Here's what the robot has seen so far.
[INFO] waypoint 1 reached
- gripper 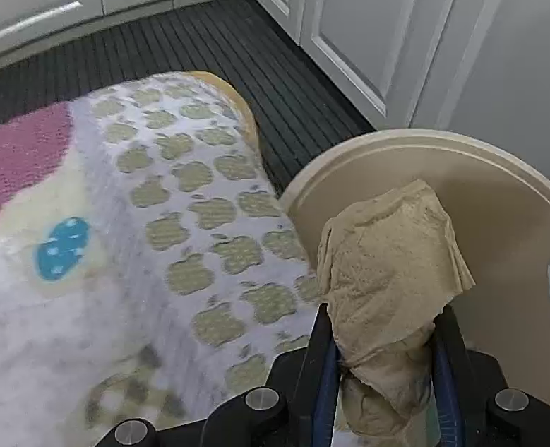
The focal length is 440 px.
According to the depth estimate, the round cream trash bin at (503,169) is 336mm from the camera.
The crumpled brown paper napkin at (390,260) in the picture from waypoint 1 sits 112mm from the camera.
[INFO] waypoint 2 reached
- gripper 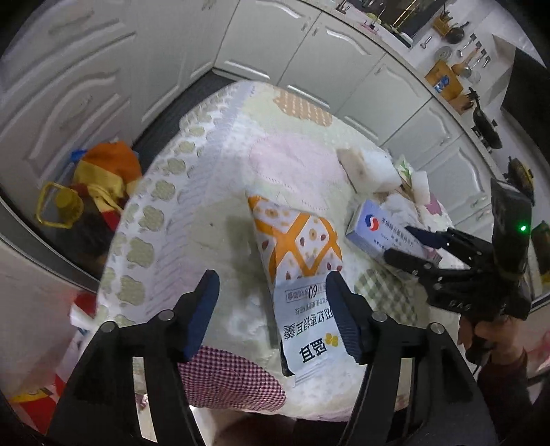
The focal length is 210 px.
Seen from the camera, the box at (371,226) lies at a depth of 195mm.
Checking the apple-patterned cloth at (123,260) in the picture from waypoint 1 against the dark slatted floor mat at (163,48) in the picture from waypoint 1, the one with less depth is the apple-patterned cloth.
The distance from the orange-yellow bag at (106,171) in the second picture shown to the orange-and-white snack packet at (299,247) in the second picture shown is 444mm.
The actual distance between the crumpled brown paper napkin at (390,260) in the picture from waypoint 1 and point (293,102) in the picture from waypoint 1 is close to 980mm.
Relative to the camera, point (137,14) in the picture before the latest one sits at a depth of 1279mm.
